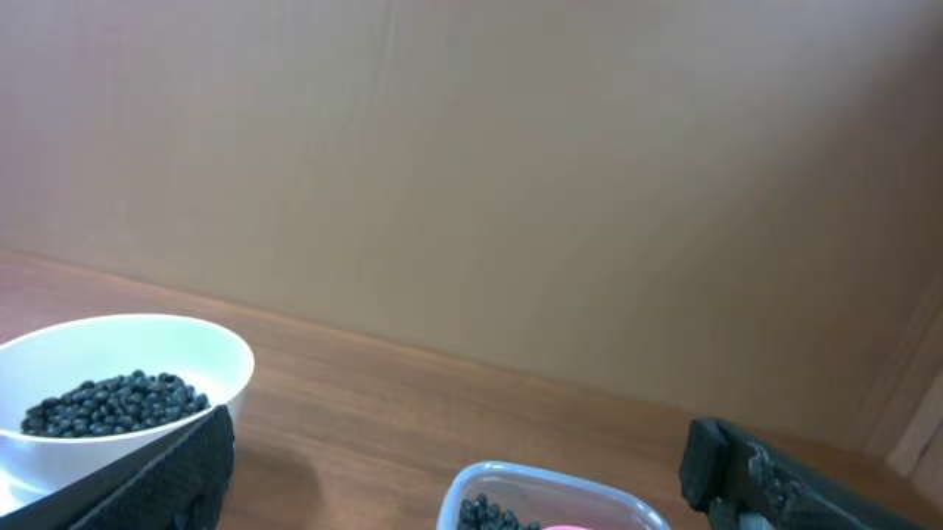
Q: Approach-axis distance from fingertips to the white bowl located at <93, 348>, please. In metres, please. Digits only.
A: 0.247
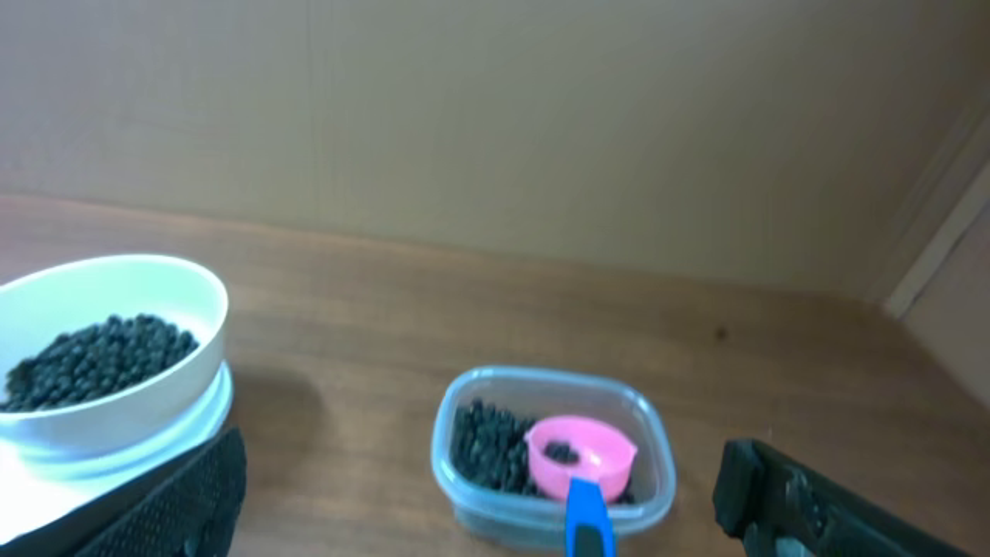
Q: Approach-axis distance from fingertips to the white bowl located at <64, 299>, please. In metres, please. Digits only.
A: 0.270
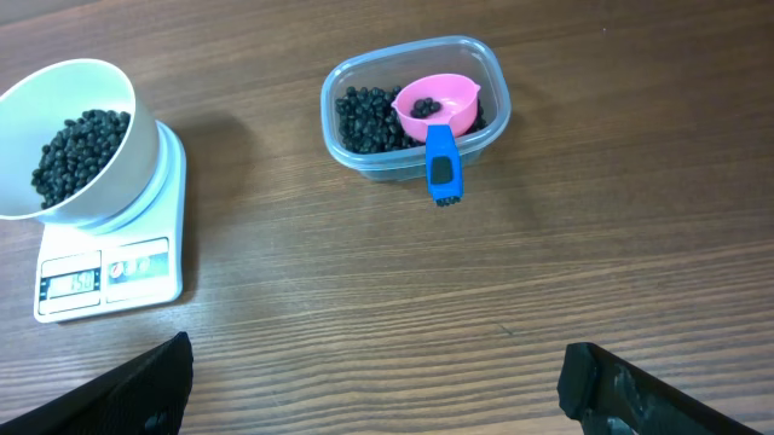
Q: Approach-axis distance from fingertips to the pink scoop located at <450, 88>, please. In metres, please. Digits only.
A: 0.320
